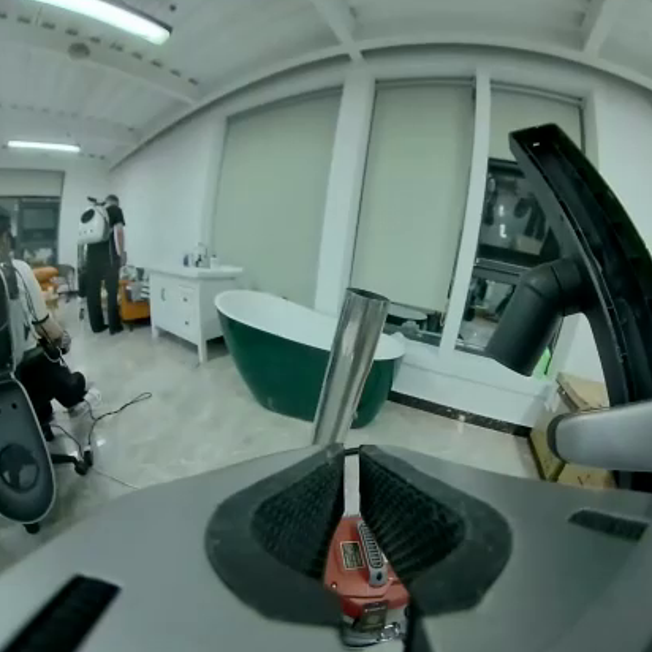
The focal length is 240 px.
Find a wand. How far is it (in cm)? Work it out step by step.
Pixel: (353, 361)
Edges: (327, 364), (367, 374)
Span in pixels = √((367 - 327)² + (374 - 364)²) = 41 px
Actual span ≈ 2.8 cm
Depth = focal length × actual span / span in pixels = 240 × 2.8 / 41 = 16.4 cm
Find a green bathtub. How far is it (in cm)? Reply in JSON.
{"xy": [295, 353], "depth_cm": 120.6}
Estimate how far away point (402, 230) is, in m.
1.659
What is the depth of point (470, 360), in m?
1.562
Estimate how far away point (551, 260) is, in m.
1.391
